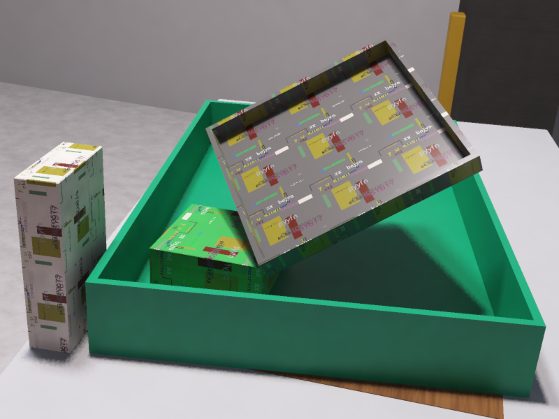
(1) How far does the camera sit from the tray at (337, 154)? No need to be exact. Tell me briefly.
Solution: Depth: 32 inches.
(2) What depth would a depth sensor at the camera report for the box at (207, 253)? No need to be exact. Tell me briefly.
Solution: Around 30 inches.
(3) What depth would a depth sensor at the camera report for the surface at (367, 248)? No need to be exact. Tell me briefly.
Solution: Around 36 inches.
